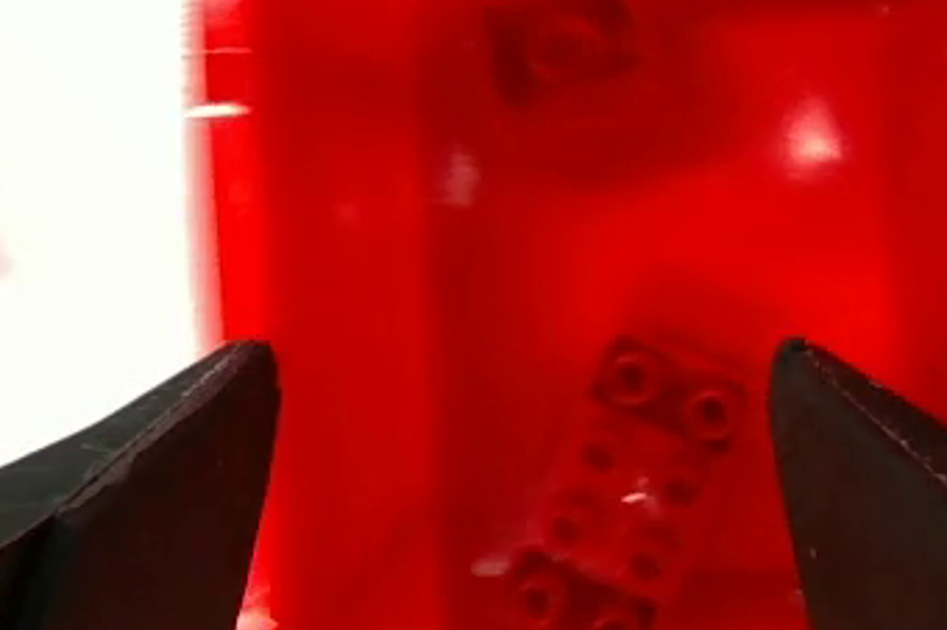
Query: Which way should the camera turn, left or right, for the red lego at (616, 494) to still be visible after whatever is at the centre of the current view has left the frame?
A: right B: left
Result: A: right
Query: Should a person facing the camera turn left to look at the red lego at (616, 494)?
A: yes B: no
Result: A: yes
